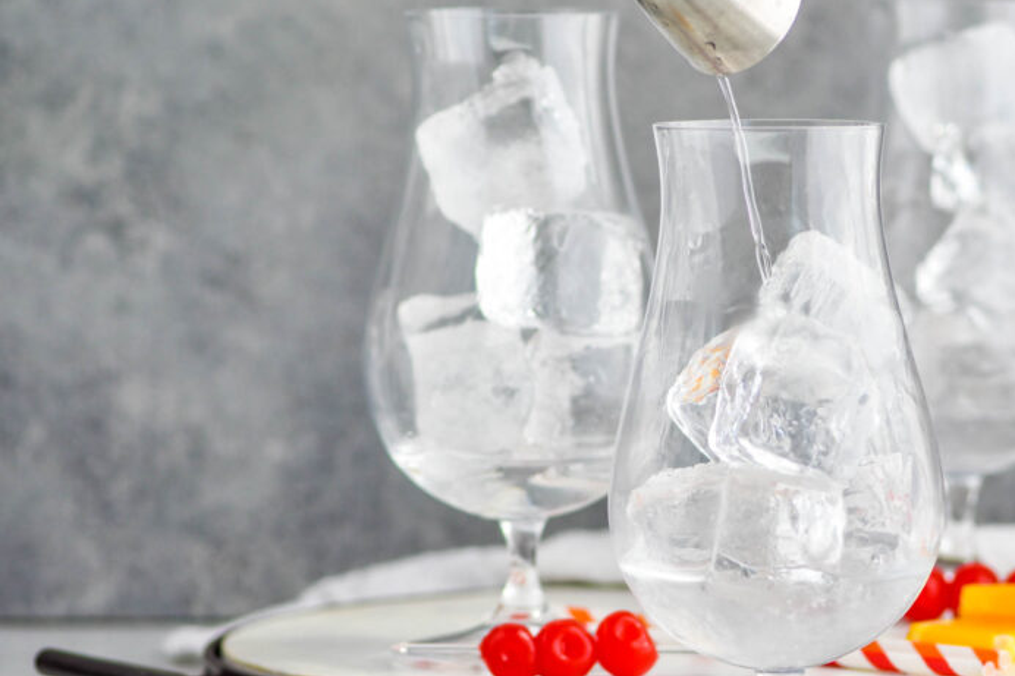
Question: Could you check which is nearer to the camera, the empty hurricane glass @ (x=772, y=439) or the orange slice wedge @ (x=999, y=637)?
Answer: For the empty hurricane glass @ (x=772, y=439) versus the orange slice wedge @ (x=999, y=637), closer to the camera is the empty hurricane glass.

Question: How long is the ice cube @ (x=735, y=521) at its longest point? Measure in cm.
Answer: Measured along its longest side, the ice cube @ (x=735, y=521) is about 5.8 cm.

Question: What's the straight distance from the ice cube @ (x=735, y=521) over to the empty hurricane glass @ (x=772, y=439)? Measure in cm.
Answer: Measured in 3D, the distance from the ice cube @ (x=735, y=521) to the empty hurricane glass @ (x=772, y=439) is 2.5 cm.

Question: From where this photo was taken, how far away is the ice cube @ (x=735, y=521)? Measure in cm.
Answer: The z-distance from the camera to the ice cube @ (x=735, y=521) is 82.8 cm.

